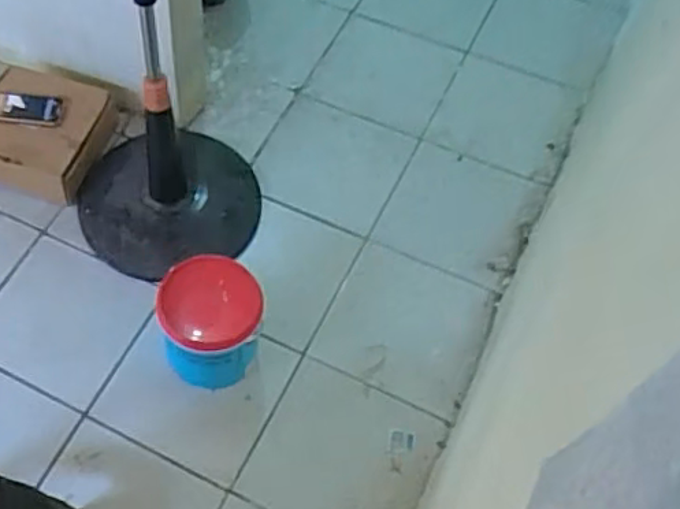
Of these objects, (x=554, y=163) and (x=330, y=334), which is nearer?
(x=330, y=334)

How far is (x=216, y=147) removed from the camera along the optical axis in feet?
5.386

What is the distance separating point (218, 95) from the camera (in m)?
1.721

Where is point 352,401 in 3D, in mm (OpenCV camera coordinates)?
(21, 268, 1416)

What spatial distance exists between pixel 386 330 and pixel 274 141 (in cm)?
48.6

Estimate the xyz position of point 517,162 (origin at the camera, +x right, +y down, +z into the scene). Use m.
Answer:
(0.363, -0.189, 1.730)

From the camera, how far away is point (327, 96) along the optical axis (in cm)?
173.6

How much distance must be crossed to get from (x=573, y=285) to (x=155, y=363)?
31.49 inches

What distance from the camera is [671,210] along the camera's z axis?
157.1 centimetres

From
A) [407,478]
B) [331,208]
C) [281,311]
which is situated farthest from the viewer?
[331,208]

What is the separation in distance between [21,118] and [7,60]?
0.228 metres

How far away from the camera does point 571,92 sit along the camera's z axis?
1.795m

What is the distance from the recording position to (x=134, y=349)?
4.570ft

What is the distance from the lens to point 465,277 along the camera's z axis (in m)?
1.585

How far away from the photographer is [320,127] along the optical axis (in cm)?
173.0

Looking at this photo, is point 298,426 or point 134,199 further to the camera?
point 134,199

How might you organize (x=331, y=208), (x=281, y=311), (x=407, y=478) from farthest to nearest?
(x=331, y=208) > (x=281, y=311) > (x=407, y=478)

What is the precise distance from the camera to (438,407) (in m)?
1.426

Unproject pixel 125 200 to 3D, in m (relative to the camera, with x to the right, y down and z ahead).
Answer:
(-0.429, -0.110, 1.518)

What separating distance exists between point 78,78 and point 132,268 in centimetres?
44.3

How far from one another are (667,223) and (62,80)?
4.008 ft

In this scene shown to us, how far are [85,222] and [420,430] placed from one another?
29.88 inches

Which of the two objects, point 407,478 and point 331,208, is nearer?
point 407,478
